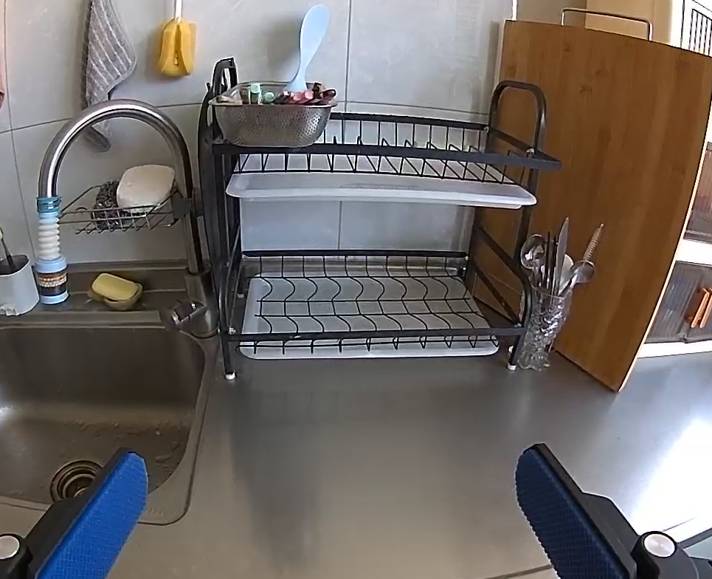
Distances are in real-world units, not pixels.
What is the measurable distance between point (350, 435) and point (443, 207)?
17.53 inches

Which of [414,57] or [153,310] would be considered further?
[153,310]

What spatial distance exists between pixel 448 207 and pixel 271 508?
575 mm

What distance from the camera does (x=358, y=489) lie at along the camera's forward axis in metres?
0.437

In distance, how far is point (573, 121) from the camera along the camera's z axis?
1.849 ft

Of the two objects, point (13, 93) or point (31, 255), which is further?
point (31, 255)

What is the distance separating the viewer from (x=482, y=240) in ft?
2.478

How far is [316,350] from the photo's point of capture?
589 millimetres

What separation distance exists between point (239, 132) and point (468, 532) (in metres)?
0.442

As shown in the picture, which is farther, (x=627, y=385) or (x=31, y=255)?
(x=31, y=255)

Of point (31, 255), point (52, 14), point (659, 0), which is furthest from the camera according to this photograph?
point (31, 255)

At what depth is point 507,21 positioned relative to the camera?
59.6cm

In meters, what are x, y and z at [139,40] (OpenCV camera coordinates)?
(-0.326, -0.394, 0.570)

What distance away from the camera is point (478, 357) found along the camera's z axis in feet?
2.156

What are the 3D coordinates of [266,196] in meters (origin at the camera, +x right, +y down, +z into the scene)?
(-0.094, -0.100, 0.473)

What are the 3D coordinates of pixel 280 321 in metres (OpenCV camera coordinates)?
(-0.107, 0.045, 0.640)

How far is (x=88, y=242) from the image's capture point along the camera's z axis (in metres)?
0.731

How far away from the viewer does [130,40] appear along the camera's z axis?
0.566m

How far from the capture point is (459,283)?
0.773 meters

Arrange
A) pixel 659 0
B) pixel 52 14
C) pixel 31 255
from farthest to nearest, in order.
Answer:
pixel 31 255, pixel 52 14, pixel 659 0

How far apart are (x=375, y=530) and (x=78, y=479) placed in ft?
1.873

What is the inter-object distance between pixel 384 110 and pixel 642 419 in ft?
2.007

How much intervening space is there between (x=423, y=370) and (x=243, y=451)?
0.275m
